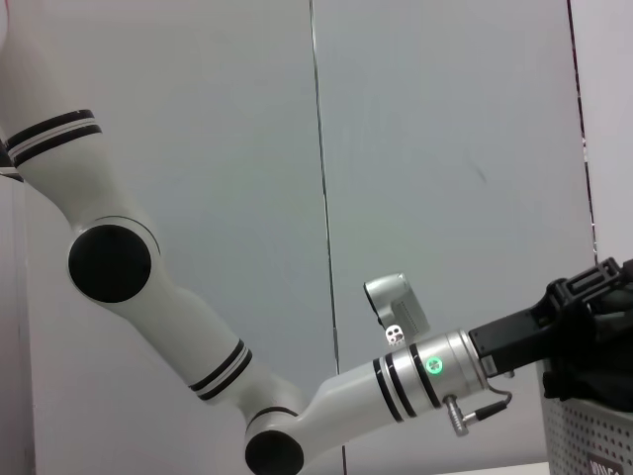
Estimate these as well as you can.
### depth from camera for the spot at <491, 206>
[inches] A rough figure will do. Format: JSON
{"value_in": 34}

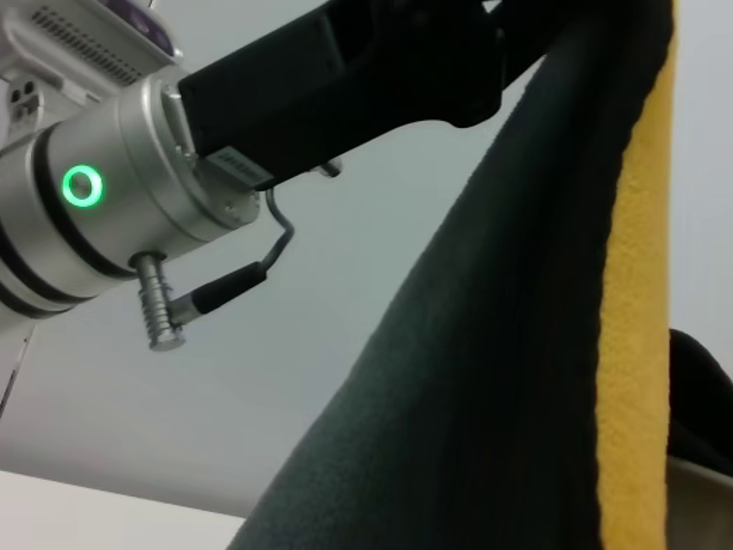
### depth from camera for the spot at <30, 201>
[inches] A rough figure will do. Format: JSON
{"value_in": 10}

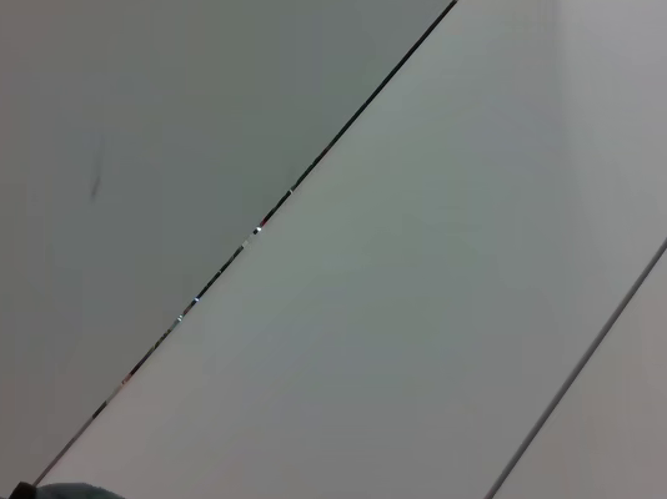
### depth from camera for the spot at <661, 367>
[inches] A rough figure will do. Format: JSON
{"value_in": 20}

